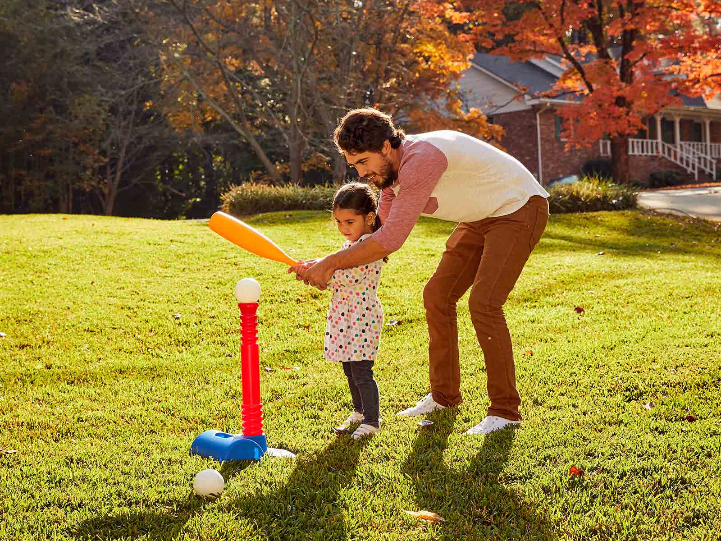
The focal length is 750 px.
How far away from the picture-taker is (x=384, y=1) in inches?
731

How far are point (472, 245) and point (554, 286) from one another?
4.41 meters

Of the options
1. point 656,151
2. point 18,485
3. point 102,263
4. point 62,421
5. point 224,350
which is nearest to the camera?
point 18,485

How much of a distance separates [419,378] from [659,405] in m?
1.63

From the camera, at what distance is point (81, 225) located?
12.9 metres

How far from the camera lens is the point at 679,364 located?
5.13 m

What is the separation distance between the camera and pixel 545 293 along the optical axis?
8.07m

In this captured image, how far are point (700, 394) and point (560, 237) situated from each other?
789cm

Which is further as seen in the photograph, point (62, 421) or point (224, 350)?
point (224, 350)

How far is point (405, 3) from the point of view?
18.4 meters

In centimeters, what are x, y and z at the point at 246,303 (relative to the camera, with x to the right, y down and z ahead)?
(-53, 15, 347)

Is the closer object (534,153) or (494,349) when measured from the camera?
(494,349)

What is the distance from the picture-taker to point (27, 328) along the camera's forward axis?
6.78 meters

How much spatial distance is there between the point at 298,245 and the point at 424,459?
7376 millimetres

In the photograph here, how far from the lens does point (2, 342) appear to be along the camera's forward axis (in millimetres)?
6389

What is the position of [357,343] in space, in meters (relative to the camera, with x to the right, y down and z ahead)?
(-0.02, 0.39, 3.96)

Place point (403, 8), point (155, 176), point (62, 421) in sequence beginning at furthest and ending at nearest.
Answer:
point (155, 176) → point (403, 8) → point (62, 421)

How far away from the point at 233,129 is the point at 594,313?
799 inches

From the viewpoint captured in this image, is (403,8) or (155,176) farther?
(155,176)

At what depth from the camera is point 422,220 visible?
14.3m

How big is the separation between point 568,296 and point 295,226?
6127mm

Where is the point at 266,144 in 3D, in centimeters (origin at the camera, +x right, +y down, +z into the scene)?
(-317, -421, 2520)

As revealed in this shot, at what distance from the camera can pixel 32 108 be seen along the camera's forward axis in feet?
70.4
